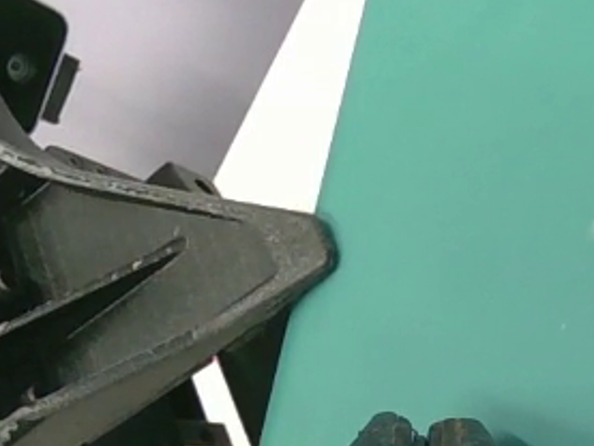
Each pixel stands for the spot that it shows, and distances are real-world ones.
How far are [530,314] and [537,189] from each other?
0.022m

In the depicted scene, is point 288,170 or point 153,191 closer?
point 153,191

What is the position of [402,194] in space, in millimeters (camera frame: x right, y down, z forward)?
(20, -5, 177)

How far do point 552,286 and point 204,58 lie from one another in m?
0.442

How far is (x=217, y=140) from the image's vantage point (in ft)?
1.943

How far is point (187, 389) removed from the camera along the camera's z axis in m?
0.271

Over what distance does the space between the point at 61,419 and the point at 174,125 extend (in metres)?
0.389

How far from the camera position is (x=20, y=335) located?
212 mm

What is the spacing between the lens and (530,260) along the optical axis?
0.505 ft

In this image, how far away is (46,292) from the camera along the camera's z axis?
0.721 feet

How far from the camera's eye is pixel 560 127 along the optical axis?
158 mm

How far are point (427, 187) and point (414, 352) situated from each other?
0.031 m

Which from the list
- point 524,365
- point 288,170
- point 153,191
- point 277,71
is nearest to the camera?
point 524,365

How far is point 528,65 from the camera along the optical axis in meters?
0.166

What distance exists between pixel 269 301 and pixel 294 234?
0.046 ft

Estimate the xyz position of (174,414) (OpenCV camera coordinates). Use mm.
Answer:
(-32, 52, 254)

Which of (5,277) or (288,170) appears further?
(288,170)

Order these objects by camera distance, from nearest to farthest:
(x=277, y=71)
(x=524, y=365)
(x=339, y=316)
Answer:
(x=524, y=365) → (x=339, y=316) → (x=277, y=71)

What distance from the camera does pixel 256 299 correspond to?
18.6 cm

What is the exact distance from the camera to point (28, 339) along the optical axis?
0.213m

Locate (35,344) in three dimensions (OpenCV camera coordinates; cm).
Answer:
(-5.7, 2.7, 21.4)

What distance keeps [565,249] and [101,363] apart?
0.105m
